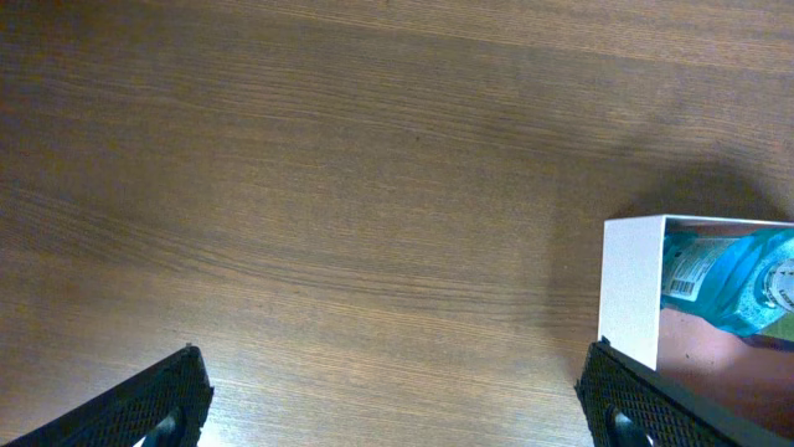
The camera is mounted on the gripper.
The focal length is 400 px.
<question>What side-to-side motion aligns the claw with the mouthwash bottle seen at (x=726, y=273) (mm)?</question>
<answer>right 225 mm</answer>
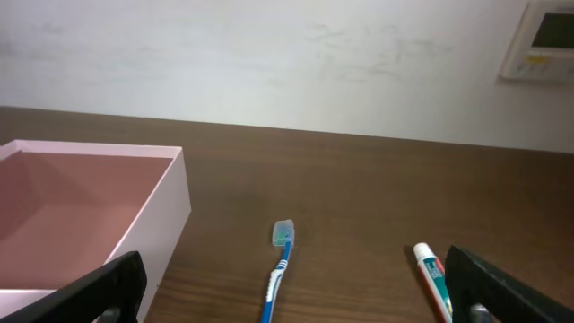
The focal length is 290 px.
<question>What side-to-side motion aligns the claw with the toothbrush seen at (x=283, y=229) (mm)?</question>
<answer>left 2 mm</answer>
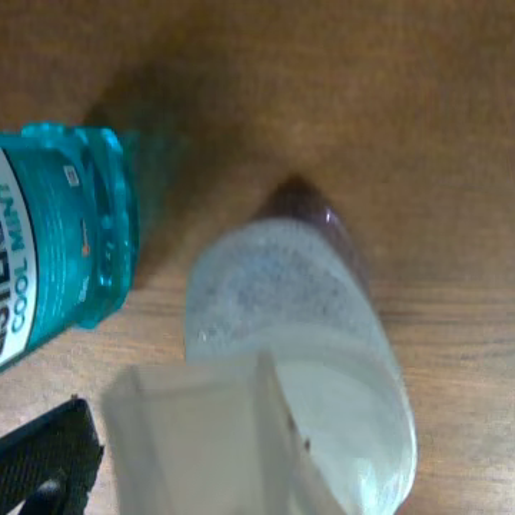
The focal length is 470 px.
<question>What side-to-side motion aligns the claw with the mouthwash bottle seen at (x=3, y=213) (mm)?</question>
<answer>left 81 mm</answer>
